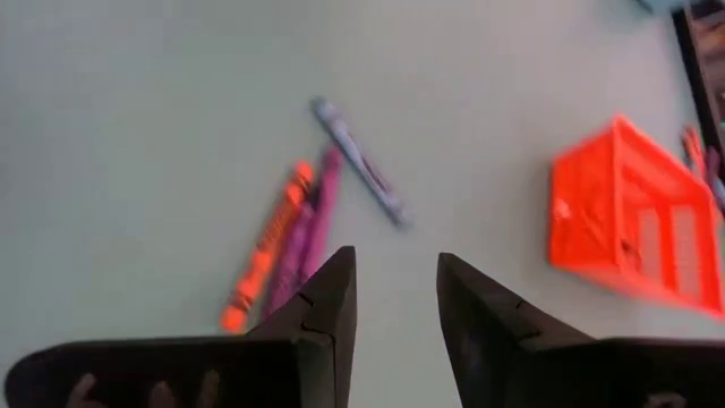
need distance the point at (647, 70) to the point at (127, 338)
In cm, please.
56.4
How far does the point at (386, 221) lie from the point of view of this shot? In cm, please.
20.6
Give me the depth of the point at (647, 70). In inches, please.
17.3
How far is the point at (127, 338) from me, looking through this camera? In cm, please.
13.9
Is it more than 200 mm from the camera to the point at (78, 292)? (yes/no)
No
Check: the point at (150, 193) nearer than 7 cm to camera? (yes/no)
No
